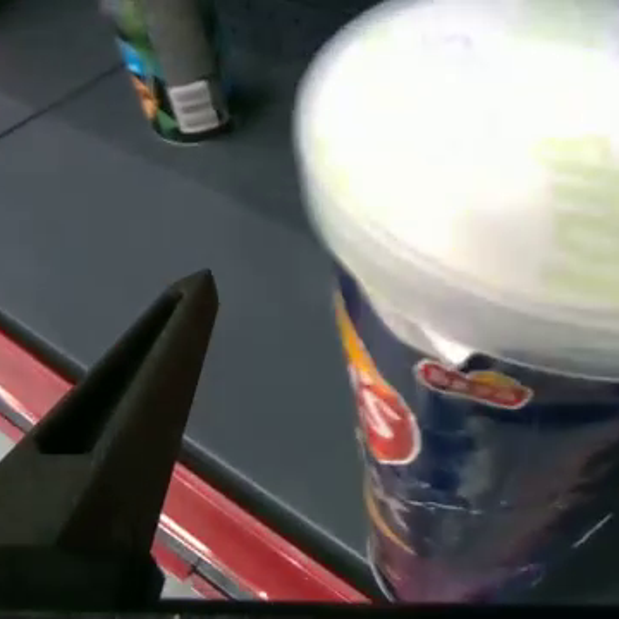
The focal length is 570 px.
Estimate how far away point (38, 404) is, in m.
0.302
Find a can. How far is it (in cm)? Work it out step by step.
Pixel: (167, 28)
Endpoints: (130, 74), (222, 62)
Span in the image = sqrt((222 - 130)**2 + (74 - 62)**2) = 93 px
Physical span ~ 5.8 cm
Distance = focal length * physical span / span in the image = 570 * 5.8 / 93 = 35.5 cm
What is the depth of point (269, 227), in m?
0.356
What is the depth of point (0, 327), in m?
0.314
